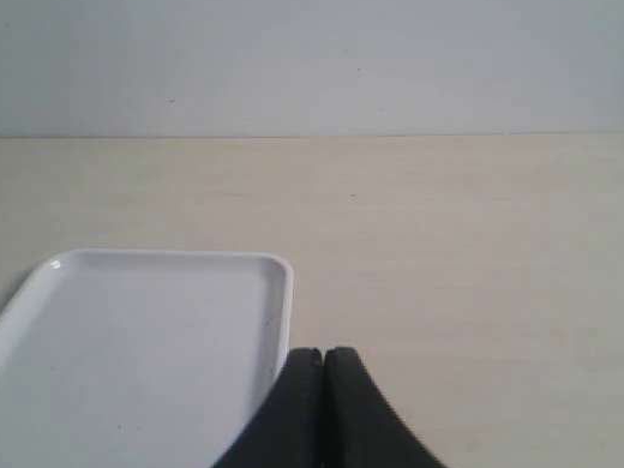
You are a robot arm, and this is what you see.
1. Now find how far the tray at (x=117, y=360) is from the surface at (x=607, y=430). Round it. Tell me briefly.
Approximately 0.30 metres.
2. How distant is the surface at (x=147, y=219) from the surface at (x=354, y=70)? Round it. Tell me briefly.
approx 0.28 metres
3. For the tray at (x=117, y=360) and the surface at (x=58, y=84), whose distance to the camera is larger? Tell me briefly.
That's the surface at (x=58, y=84).
